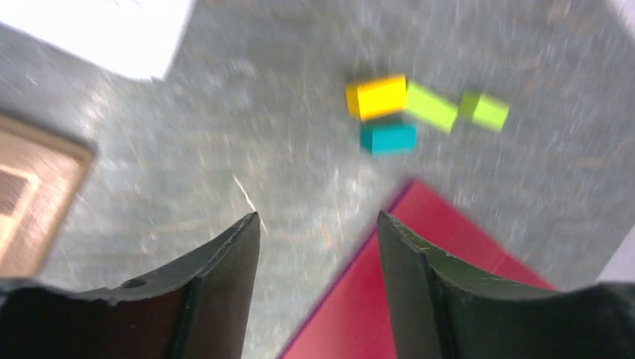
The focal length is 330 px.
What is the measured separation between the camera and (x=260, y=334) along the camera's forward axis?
0.367 metres

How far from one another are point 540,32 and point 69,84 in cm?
46.2

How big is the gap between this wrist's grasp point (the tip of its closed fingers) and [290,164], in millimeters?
166

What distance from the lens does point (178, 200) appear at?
281mm

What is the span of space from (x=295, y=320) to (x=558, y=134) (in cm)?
42.9

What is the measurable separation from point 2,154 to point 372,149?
0.272m

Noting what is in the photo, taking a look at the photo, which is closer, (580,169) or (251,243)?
(251,243)

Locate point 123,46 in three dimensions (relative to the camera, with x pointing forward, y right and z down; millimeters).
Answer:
(227, -141, -95)

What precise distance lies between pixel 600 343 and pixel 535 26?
435mm

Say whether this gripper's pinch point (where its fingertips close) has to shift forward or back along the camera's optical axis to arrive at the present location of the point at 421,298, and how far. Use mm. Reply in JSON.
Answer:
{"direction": "back", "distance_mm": 63}

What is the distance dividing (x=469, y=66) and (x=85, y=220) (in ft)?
1.285

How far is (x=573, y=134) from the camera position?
457 millimetres

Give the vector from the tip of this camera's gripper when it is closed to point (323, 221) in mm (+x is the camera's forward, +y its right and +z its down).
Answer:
(196, 2, 24)

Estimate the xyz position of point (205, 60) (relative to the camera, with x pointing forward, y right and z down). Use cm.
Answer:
(25.2, -9.2, -9.4)

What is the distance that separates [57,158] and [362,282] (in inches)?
12.68

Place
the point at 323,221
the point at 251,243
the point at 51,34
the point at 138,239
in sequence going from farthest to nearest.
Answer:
the point at 323,221, the point at 138,239, the point at 51,34, the point at 251,243

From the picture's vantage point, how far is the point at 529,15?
35.5 cm

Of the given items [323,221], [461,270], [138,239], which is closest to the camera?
[461,270]

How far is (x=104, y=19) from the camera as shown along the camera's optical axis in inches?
8.56

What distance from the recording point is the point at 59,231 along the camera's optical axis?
0.254 m

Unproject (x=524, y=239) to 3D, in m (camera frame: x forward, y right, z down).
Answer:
(0.500, 0.313, 0.091)

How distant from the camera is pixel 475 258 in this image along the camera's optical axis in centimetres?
46.8

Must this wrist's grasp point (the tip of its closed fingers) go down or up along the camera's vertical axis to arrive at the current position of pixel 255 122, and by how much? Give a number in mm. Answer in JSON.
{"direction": "up", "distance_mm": 69}

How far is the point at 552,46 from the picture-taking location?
0.384 meters

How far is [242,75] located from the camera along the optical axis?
0.871ft
